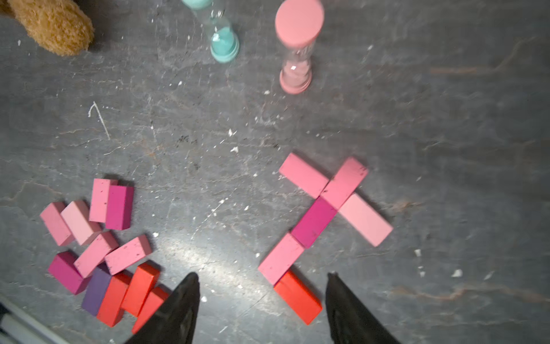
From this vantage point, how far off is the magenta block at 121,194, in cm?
28.2 centimetres
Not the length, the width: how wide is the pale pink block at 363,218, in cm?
3.0 centimetres
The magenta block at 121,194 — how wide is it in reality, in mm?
35 millimetres
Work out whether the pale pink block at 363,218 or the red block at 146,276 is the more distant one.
The red block
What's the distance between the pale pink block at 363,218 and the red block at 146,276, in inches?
11.7 inches
